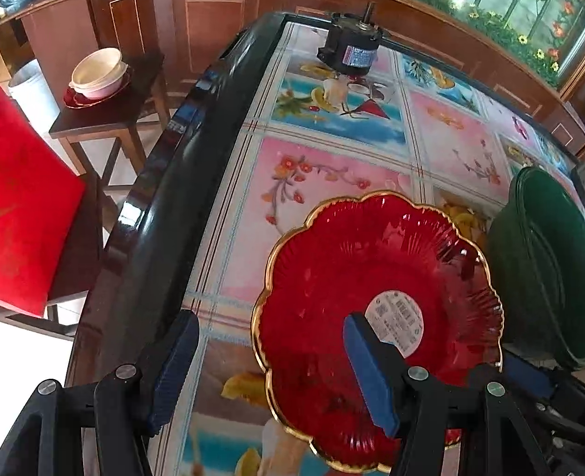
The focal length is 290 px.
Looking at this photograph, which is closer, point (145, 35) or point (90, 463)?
point (90, 463)

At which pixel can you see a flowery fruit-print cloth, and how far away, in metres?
(334,168), 0.208 metres

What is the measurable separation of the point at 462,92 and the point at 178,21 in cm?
103.4

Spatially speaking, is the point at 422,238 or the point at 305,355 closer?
the point at 305,355

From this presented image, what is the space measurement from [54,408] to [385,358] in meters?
0.10

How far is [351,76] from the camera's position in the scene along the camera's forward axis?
27.5 centimetres

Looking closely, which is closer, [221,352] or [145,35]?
[221,352]

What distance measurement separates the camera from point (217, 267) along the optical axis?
16.1 cm

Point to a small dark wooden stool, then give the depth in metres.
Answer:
(111, 117), 0.533 metres

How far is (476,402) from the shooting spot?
6.5 cm

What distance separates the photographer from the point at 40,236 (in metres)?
0.30

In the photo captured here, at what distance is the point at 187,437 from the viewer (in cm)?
11.6

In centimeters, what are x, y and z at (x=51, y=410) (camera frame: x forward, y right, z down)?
(4.5, -6.3, 4.5)

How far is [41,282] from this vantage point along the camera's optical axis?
0.32m

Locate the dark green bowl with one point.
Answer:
(548, 265)

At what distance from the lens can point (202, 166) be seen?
0.19m

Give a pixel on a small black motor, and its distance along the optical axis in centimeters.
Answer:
(351, 44), 24.2 centimeters

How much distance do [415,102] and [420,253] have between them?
0.651 ft

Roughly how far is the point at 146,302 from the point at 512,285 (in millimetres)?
234

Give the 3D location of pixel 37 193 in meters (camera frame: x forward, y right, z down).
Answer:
(0.278, -0.350, -0.067)

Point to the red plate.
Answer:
[372,315]

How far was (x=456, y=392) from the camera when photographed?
2.77 inches
